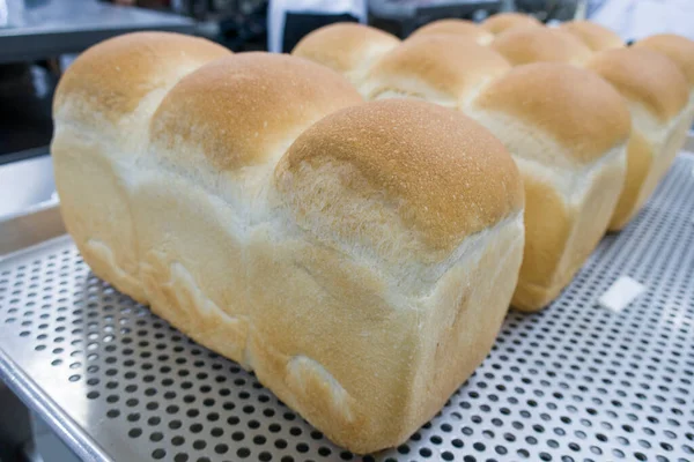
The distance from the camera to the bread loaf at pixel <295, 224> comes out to 44.1 cm.
